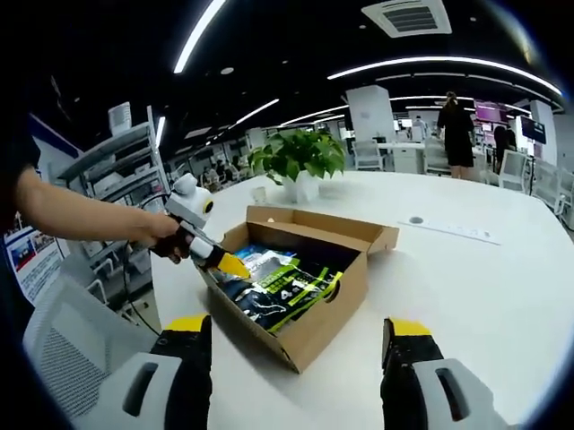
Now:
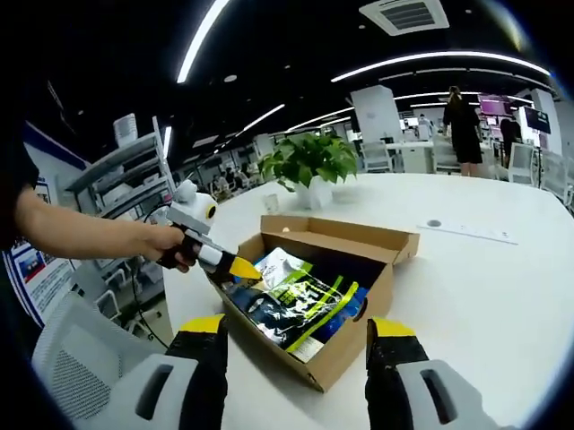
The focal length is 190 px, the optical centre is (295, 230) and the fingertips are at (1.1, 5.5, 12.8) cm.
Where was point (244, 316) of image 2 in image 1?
[228, 301]
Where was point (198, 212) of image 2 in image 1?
[196, 206]
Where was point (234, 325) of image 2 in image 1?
[219, 311]
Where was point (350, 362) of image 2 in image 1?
[325, 344]
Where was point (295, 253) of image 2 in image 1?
[278, 241]
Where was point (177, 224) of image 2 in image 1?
[174, 215]
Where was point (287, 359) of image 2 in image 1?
[268, 342]
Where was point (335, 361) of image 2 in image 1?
[308, 341]
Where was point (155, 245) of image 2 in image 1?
[151, 232]
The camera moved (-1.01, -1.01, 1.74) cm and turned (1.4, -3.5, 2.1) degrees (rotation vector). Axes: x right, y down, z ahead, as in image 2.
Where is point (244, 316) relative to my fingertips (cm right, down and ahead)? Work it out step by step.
Match in image 1: (228, 301)
Lens distortion: too large to triangulate
Depth ≈ 21.5 cm
Right of the camera ≈ -6.5 cm
Down from the camera ≈ 10.8 cm
From the fingertips = (right, down, depth) − fingertips = (-6.5, 10.8, 21.5) − (1.1, 5.5, 12.8) = (-7.6, 5.3, 8.7) cm
Is that point where the fingertips would close? no
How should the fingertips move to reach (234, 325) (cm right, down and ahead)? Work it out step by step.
Match in image 1: (219, 311)
Lens distortion: too large to triangulate
Depth ≈ 29.5 cm
Right of the camera ≈ -10.9 cm
Down from the camera ≈ 17.0 cm
From the fingertips = (right, down, depth) − fingertips = (-10.9, 17.0, 29.5) − (1.1, 5.5, 12.8) = (-12.0, 11.5, 16.7) cm
Is that point where the fingertips would close? no
